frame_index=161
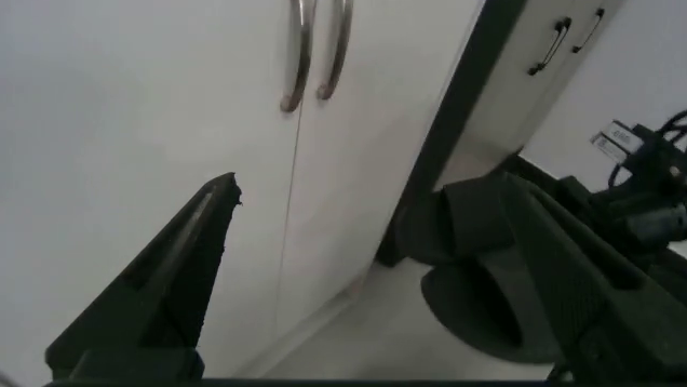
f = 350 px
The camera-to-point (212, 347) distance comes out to 309 mm.
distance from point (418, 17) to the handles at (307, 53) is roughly 156 mm
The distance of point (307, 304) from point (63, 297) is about 283 mm.
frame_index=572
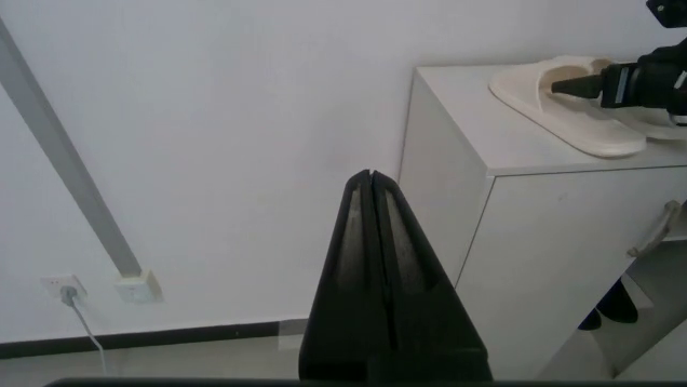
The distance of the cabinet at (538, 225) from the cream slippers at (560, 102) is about 137 mm.
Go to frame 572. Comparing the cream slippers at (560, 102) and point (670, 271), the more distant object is point (670, 271).
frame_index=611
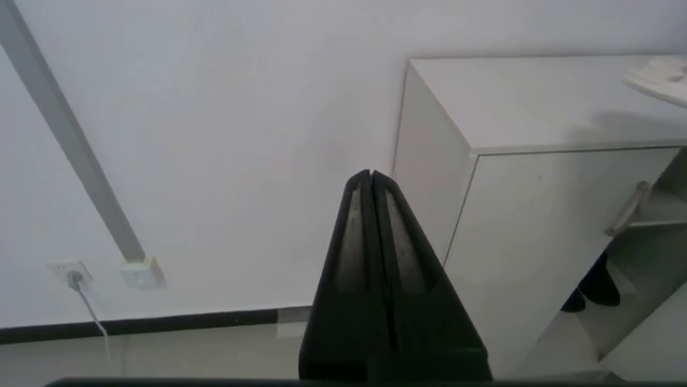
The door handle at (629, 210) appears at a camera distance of 409 mm.
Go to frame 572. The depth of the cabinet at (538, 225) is 355 mm.
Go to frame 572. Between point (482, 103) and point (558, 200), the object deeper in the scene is point (482, 103).
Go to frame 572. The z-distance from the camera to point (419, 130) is 494 mm.
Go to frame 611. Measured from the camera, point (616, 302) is 632 mm away.
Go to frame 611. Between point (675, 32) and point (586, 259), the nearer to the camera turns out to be point (586, 259).
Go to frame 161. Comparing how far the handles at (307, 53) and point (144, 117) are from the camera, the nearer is point (144, 117).
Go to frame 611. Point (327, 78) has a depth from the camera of 537 mm.
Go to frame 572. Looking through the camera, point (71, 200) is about 564 mm away.
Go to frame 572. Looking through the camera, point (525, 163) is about 307 mm away.
